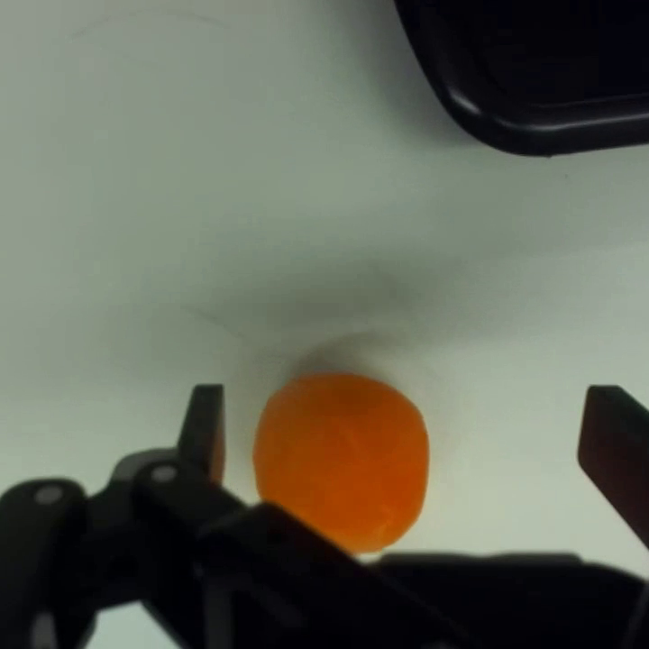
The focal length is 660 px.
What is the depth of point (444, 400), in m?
0.235
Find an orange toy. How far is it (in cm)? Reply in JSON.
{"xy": [341, 438], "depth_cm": 19.7}
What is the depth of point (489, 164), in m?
0.226
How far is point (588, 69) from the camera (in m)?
0.219
